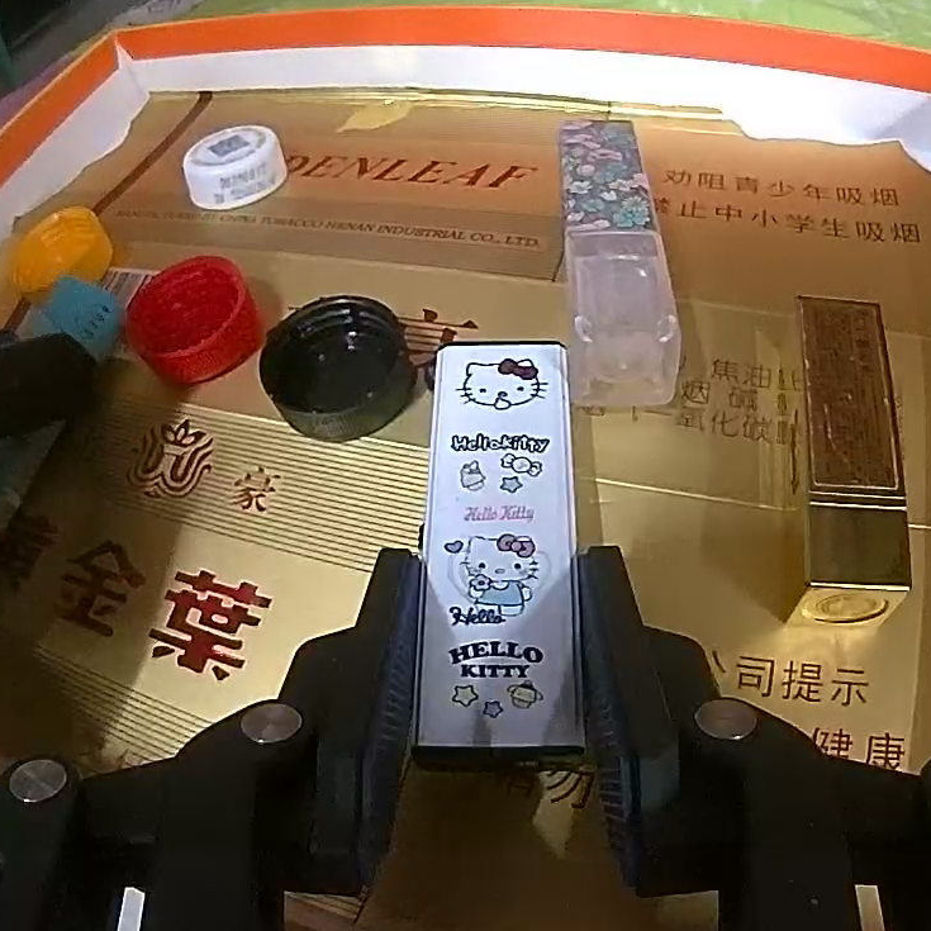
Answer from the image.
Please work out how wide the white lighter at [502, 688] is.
0.024 m
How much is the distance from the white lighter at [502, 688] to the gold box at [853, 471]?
0.066 m
